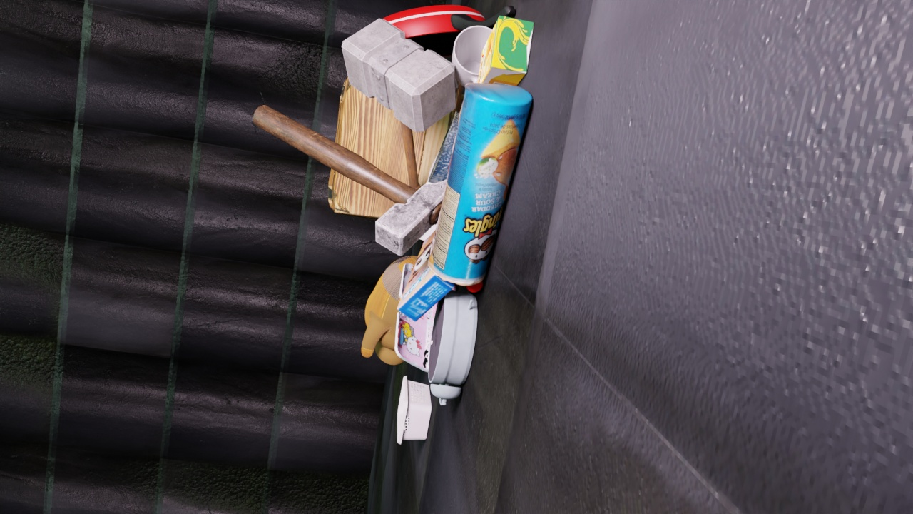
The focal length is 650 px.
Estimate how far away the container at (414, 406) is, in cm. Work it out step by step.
Edges: (407, 376), (397, 443)
Physical span ≈ 12.1 cm
Apparent span = √((407 - 397)² + (443 - 376)²) = 68 px
Depth = focal length · physical span / apparent span = 650 · 12.1 / 68 = 115.7 cm
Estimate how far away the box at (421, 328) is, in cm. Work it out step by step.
Edges: (413, 267), (402, 360)
Physical span ≈ 15.0 cm
Apparent span = √((413 - 402)² + (360 - 267)²) = 94 px
Depth = focal length · physical span / apparent span = 650 · 15.0 / 94 = 103.7 cm
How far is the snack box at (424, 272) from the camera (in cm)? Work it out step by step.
Edges: (437, 234), (398, 310)
Physical span ≈ 11.3 cm
Apparent span = √((437 - 398)² + (310 - 234)²) = 85 px
Depth = focal length · physical span / apparent span = 650 · 11.3 / 85 = 86.4 cm
